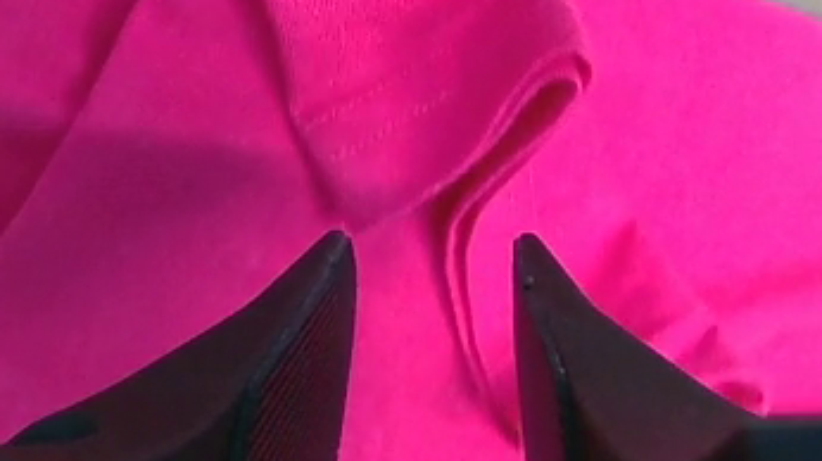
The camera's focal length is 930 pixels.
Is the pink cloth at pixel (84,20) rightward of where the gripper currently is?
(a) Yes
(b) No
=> (b) No
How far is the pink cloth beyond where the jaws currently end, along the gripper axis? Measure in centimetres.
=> 3cm
